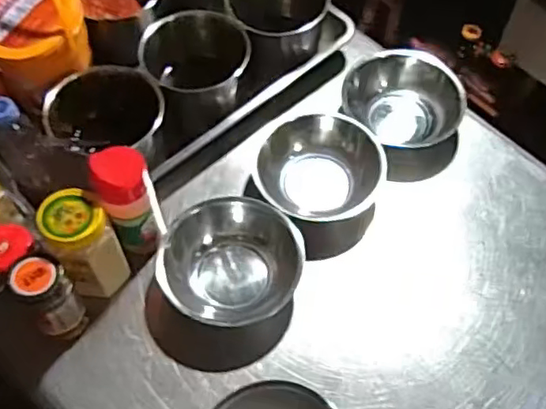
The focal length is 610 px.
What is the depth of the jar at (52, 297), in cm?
75.1
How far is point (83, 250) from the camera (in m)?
0.73
